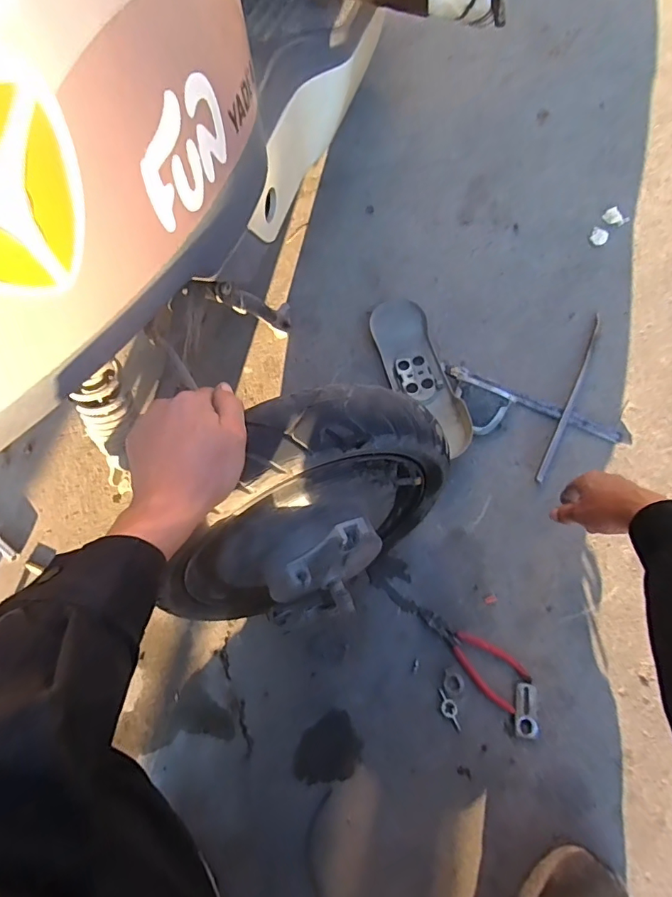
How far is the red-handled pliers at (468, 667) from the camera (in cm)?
63.2
